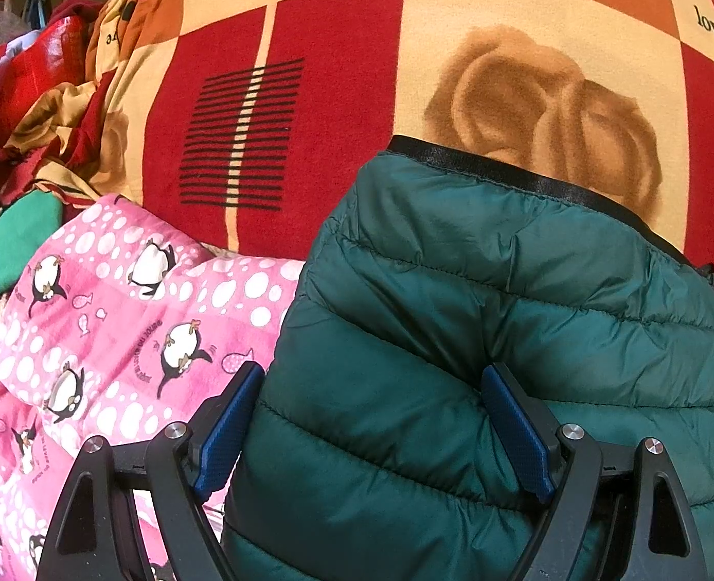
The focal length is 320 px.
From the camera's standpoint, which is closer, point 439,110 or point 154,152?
point 439,110

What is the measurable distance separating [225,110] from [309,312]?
236 mm

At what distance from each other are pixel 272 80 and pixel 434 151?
19.3 centimetres

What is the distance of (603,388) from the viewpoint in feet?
0.281

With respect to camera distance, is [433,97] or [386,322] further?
[433,97]

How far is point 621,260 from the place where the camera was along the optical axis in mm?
96

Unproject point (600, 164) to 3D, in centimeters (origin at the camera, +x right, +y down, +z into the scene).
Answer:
(17.8, -9.3, 16.8)

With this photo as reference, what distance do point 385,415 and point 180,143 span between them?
12.08 inches

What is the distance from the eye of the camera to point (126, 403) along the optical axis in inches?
6.14

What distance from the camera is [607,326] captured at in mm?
94

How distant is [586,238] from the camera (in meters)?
0.101

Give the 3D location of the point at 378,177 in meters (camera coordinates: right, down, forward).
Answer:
(0.009, -0.048, 0.128)

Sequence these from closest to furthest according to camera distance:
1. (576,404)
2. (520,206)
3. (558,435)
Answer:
1. (558,435)
2. (576,404)
3. (520,206)

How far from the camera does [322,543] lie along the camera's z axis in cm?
7.5

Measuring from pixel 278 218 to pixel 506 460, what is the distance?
0.749ft

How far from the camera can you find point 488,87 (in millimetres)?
177

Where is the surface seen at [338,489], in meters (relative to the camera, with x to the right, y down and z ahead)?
(-0.006, 0.062, 0.085)

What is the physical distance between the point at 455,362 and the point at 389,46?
0.230 m

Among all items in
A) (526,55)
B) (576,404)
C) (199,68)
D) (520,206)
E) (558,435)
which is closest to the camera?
(558,435)

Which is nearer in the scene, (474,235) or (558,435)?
(558,435)

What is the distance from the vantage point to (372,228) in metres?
0.125

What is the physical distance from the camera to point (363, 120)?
0.212 metres

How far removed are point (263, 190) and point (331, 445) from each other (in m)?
0.212
